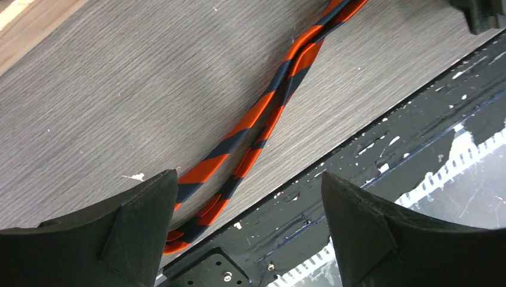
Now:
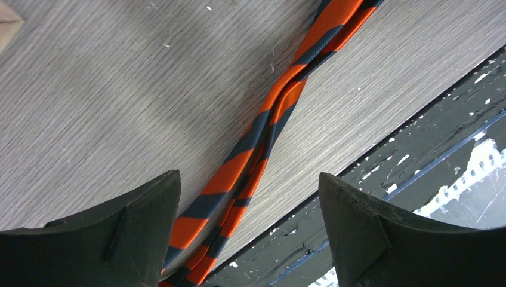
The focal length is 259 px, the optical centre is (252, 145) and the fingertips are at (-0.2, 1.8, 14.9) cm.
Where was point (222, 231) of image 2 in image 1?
[234, 180]
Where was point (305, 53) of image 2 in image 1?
[322, 18]
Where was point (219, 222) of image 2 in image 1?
[233, 171]
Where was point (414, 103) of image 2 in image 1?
[403, 88]
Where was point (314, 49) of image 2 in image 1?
[329, 15]
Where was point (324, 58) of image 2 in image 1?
[335, 26]
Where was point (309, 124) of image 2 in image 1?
[317, 94]
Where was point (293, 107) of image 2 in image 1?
[307, 69]
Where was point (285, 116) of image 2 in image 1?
[300, 76]
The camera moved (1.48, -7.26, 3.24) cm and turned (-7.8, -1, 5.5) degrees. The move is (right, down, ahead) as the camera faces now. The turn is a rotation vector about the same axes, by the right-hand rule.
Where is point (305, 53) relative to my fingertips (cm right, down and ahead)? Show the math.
Same point in image 1: (322, 18)
Lens distortion: small
With the camera's turn undone = (322, 18) rotated by (7.8, 1, -5.5) degrees = (318, -37)
Shift in y = -37 - 53 = -90 px
Pixels from centre = -37 - 145 = -182 px
Depth = (focal length · move down - pixels from centre · move ahead) / shift = (259 · (-7.26) - (-182) · 3.24) / (-90) = (-1880.34 - (-589.68)) / (-90) = -1290.66 / (-90) = 14.3 cm
Right of the camera = (x - centre x) · depth / focal length = (305 - 252) · 14.3 / 259 = 2.9 cm
Down from the camera = (y - centre y) · depth / focal length = (53 - 145) · 14.3 / 259 = -5.1 cm
Offset = (right, down, depth) - fingertips = (2.9, -5.1, 14.3) - (-0.2, 1.8, 14.9) = (3.1, -6.9, -0.6) cm
Between the fingers? no
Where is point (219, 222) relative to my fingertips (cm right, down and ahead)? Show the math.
Same point in image 1: (233, 171)
Lens distortion: small
With the camera's turn undone = (233, 171) rotated by (7.8, 1, -5.5) degrees = (238, 137)
Shift in y = 137 - 222 = -85 px
Pixels from centre = 137 - 145 = -8 px
Depth = (focal length · move down - pixels from centre · move ahead) / shift = (259 · (-7.26) - (-8) · 3.24) / (-85) = (-1880.34 - (-25.92)) / (-85) = -1854.42 / (-85) = 21.8 cm
Right of the camera = (x - centre x) · depth / focal length = (219 - 252) · 21.8 / 259 = -2.8 cm
Down from the camera = (y - centre y) · depth / focal length = (222 - 145) · 21.8 / 259 = 6.5 cm
Offset = (right, down, depth) - fingertips = (-2.8, 6.5, 21.8) - (-0.2, 1.8, 14.9) = (-2.6, 4.7, 6.9) cm
Between the fingers? no
